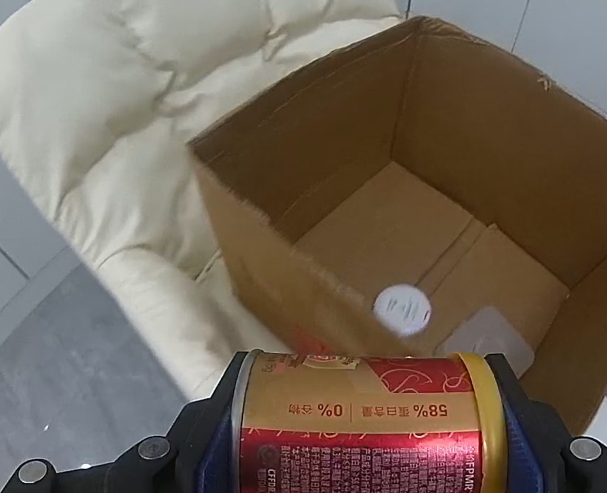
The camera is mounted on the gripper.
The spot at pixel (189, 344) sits 31.8 cm from the camera.
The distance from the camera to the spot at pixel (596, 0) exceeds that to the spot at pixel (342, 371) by 80.9 cm.
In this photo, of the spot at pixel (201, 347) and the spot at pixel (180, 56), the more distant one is the spot at pixel (180, 56).
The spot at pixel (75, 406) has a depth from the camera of 81.1 cm.
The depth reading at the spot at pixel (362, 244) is 48.9 cm.
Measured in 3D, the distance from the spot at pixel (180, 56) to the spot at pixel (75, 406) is 75.3 cm.
